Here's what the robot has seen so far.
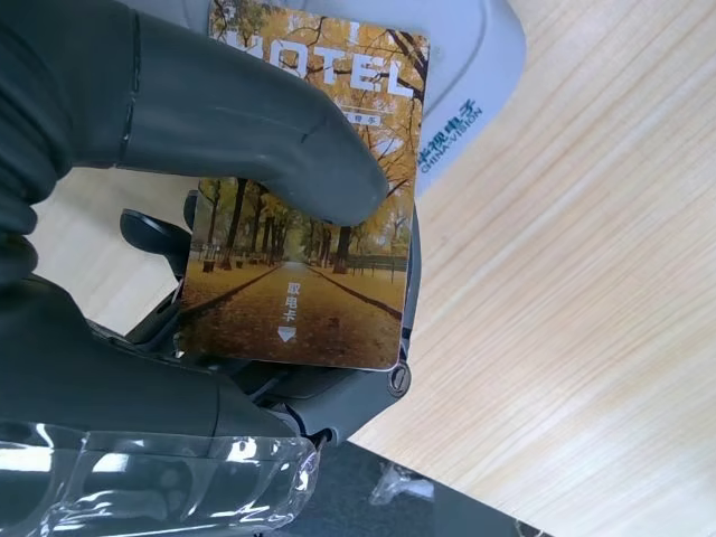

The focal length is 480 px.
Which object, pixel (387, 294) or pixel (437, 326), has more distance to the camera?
Pixel (437, 326).
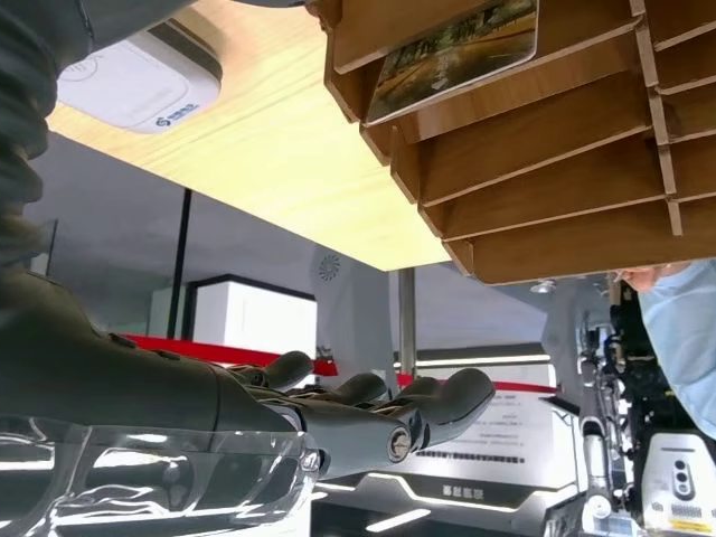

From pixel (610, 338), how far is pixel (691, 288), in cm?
135.0 cm.
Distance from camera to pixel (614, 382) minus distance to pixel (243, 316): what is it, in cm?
-193.5 cm.
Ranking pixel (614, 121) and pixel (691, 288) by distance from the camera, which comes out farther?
Pixel (691, 288).
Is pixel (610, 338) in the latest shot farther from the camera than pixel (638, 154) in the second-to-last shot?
Yep.
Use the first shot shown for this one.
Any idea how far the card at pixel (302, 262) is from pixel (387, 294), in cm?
2.2 cm.
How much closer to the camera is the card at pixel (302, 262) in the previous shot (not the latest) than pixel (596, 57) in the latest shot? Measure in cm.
5.5 cm.
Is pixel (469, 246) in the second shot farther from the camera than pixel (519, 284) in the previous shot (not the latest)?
Yep.
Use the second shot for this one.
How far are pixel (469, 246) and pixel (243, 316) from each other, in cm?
373.1 cm.
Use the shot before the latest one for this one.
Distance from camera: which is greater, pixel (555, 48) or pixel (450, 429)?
Pixel (450, 429).
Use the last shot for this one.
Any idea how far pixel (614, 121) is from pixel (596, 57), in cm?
2.4 cm.
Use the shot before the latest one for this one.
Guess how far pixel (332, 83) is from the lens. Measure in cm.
11.7 cm.
